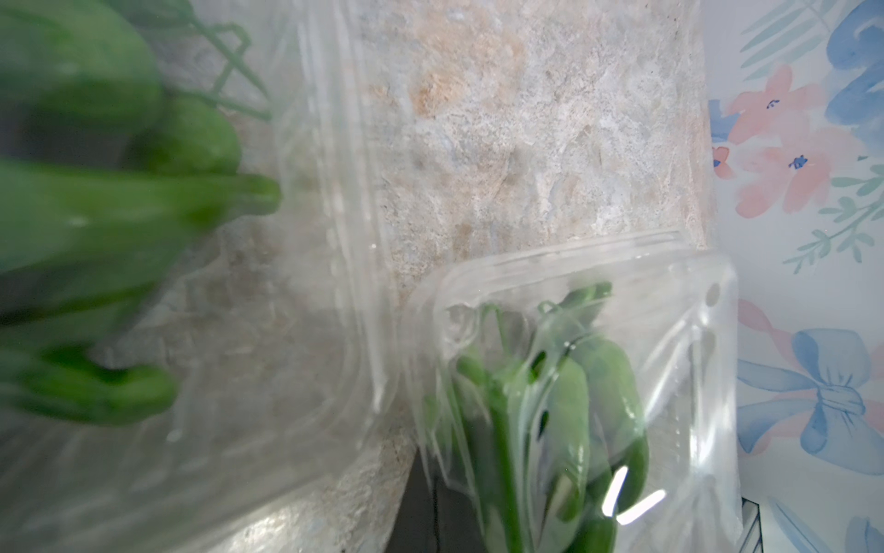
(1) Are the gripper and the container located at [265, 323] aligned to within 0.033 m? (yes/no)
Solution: No
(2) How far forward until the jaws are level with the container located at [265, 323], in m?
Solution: The fingertips would draw level with the container located at [265, 323] after a forward move of 0.021 m.
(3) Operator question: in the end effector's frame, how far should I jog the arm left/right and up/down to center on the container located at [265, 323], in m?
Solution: The alignment correction needed for the container located at [265, 323] in the tool frame is 0.055 m left and 0.032 m up.
